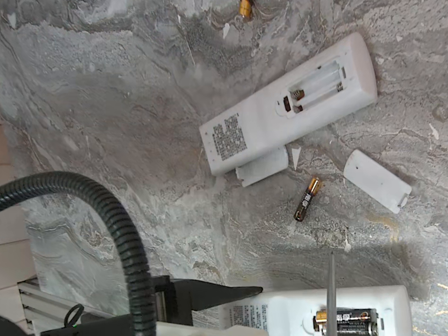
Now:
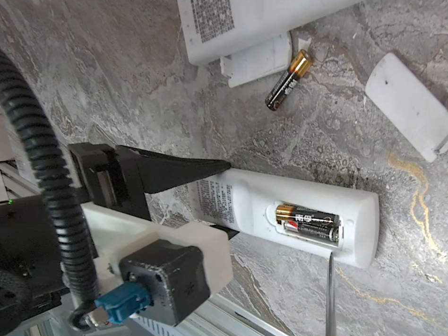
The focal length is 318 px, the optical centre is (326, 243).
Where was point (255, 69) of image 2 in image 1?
[262, 171]
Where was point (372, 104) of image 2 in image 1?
[349, 182]
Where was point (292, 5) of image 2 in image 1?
[287, 130]
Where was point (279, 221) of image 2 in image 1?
moved
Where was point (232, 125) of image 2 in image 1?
[246, 213]
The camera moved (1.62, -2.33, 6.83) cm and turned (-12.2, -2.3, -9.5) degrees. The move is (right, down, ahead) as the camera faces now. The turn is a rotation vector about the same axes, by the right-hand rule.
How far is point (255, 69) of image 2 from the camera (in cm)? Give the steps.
Match in image 1: (262, 171)
Lens distortion: small, but non-square pixels can throw off triangulation
Estimated depth ~ 22.6 cm
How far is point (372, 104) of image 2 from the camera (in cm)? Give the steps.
Match in image 1: (349, 182)
Lens distortion: small, but non-square pixels can throw off triangulation
Estimated depth ~ 19.6 cm
